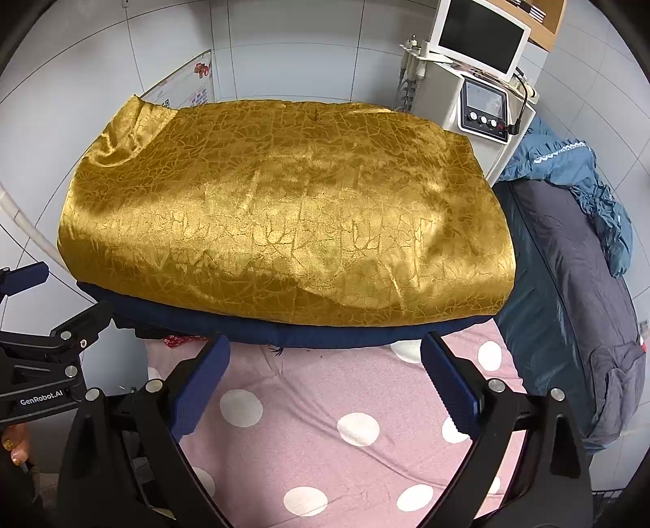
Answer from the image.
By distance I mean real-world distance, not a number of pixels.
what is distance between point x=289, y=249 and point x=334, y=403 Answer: 0.314 metres
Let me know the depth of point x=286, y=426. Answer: 0.347 metres
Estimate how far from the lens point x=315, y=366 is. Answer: 0.404 metres
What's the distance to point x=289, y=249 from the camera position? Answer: 0.188 metres
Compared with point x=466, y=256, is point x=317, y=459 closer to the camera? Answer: no
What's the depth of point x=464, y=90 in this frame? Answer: 0.532 metres
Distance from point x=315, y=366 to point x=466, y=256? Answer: 0.305 metres
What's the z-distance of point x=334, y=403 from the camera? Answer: 0.374 metres
